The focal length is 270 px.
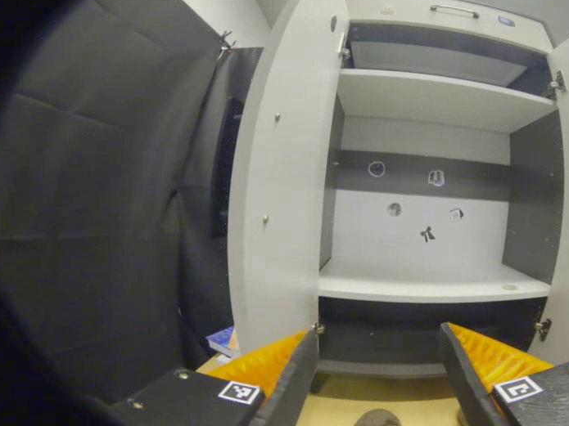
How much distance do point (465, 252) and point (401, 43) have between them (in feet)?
2.230

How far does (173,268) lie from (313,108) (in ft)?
3.317

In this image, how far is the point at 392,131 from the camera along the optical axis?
629 millimetres

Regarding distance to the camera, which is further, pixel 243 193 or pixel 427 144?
pixel 427 144

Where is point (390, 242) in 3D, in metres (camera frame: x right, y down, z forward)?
(0.275, 0.091, 0.639)

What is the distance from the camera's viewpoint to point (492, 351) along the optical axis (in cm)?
7.7

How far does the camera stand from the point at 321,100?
0.364m

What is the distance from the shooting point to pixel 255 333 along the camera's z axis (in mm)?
207

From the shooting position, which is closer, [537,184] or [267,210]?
[267,210]

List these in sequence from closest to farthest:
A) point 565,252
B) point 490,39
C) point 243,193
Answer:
point 243,193
point 565,252
point 490,39

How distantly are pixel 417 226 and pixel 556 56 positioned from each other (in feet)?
2.120

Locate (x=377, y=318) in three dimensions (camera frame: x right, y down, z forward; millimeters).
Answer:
(230, 331, 623)

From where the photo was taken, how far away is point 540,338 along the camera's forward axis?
26.2cm

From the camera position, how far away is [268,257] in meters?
0.237

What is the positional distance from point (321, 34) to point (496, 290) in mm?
571

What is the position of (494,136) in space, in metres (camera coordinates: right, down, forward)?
(0.579, -0.251, 0.531)

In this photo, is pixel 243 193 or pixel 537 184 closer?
pixel 243 193

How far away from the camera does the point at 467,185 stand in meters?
0.566

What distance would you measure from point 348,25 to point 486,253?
795 millimetres

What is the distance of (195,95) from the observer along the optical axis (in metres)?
1.155

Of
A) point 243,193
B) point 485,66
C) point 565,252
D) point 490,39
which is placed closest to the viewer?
point 243,193

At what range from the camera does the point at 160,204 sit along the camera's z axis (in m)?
1.028

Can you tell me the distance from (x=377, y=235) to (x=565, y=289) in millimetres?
485
